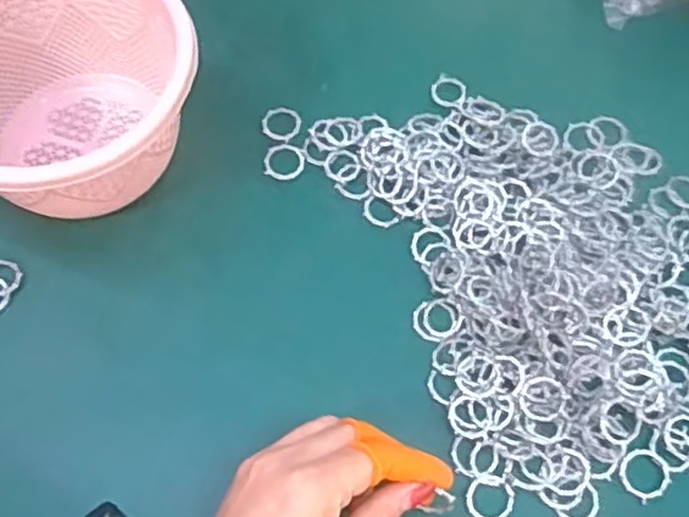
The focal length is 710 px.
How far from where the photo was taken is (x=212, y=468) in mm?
364

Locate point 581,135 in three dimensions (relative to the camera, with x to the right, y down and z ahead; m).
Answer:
(0.147, -0.075, 0.451)

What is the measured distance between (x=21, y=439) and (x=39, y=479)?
0.078 ft

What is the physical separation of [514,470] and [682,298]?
0.138m

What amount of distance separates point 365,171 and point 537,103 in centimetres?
12.5

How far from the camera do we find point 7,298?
1.285 ft

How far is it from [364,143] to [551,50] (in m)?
0.151

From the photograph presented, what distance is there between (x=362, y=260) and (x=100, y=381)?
0.523ft

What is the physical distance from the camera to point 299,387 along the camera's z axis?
0.383 metres

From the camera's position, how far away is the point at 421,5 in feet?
1.623

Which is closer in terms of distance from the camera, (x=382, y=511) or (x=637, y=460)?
(x=382, y=511)

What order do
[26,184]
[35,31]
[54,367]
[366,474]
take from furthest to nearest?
[35,31] → [54,367] → [26,184] → [366,474]

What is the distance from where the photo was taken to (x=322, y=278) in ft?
1.341

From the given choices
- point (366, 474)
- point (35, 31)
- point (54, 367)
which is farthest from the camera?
point (35, 31)

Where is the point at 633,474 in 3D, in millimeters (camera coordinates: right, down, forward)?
(147, 111, 362)

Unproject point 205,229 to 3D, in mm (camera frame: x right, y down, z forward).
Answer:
(-82, -16, 421)

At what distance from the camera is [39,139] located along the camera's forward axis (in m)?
0.434

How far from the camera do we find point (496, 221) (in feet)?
1.357

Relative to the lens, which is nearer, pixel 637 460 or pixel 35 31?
pixel 637 460

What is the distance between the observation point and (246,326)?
399 millimetres

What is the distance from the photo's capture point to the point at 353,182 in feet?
1.413

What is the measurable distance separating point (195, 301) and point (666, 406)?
26.0 cm

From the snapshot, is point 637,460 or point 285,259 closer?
point 637,460
